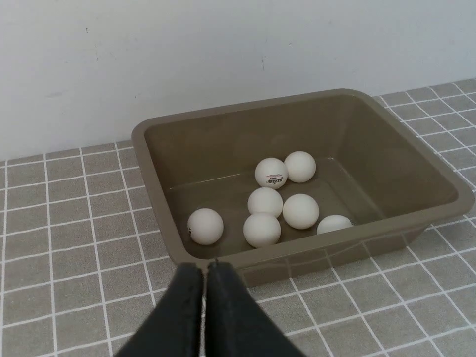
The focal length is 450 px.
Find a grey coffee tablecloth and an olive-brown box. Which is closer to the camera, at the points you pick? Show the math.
Grey coffee tablecloth: at (24, 238), depth ≈ 49.6 cm
Olive-brown box: at (450, 204), depth ≈ 41.4 cm
Compare the depths: 41.4 < 49.6
Closer: olive-brown box
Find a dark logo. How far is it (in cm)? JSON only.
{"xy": [272, 180], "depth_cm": 54.7}
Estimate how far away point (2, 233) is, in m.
0.500
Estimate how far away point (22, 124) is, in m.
0.572
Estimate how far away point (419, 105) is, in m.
0.729
